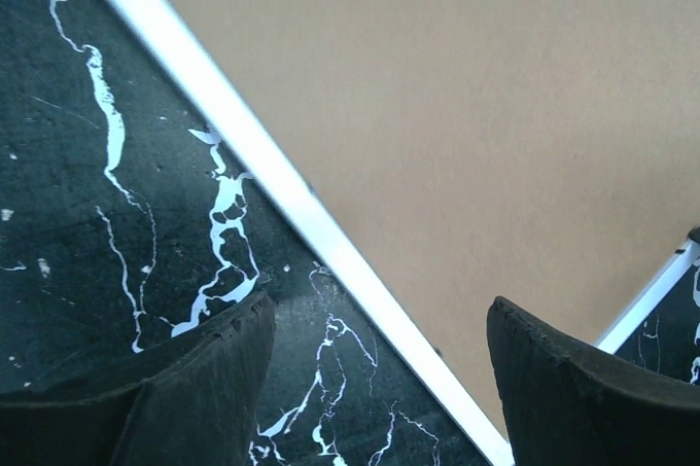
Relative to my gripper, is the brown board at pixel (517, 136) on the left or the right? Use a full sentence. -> Measured against the claw, the brown board at pixel (517, 136) lies right.
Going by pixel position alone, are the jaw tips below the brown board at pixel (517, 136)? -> Yes.
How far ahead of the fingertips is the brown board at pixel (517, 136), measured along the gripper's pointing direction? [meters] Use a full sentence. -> The gripper's remaining advance to be level with the brown board at pixel (517, 136) is 0.126 m.
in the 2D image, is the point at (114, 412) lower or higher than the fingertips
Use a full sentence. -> In the 2D image, the point at (114, 412) appears lower than the fingertips.
